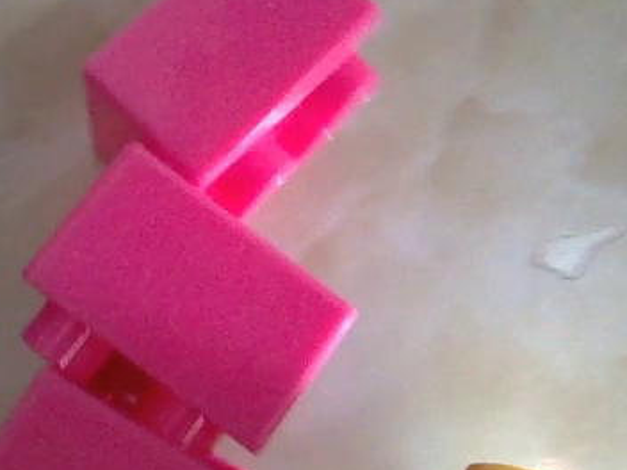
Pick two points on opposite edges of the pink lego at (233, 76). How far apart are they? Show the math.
Actual span ≈ 2.7 cm
Opposite edges: (158, 1), (309, 152)
Apparent span = √((309 - 158)² + (152 - 1)²) = 214 px
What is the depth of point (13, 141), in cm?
10.6
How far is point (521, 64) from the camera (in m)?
0.120
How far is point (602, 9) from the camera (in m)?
0.124
